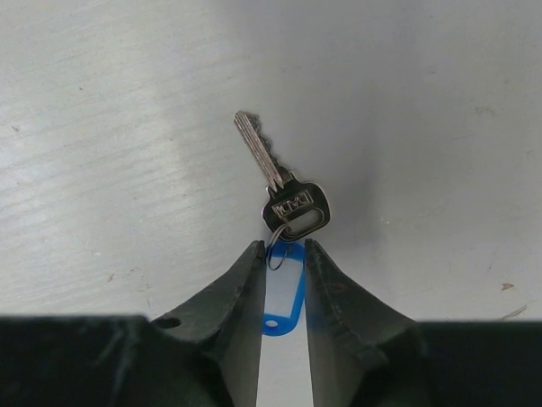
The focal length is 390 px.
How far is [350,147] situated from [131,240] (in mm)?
94

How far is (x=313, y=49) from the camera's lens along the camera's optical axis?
0.127 metres

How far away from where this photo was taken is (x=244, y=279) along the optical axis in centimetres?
10.2

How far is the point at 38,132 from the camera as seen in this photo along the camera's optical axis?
143 mm

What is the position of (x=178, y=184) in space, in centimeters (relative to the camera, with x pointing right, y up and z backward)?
(-3.5, 0.7, -14.8)

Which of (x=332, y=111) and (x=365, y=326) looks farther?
(x=332, y=111)

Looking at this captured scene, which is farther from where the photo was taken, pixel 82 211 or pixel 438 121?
pixel 82 211

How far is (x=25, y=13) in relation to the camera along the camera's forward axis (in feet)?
0.416

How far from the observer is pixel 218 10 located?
0.405 feet

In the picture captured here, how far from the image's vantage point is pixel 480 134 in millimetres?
135

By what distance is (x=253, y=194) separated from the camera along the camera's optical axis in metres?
0.148

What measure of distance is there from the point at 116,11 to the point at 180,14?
0.067ft

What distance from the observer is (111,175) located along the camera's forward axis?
14.8cm

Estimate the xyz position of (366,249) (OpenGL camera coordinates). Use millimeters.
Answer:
(39, -19, -156)

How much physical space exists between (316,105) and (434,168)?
50 millimetres

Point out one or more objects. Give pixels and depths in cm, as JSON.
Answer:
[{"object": "loose key", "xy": [276, 176], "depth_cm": 14.3}]

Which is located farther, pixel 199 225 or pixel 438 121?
pixel 199 225

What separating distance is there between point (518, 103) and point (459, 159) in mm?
27
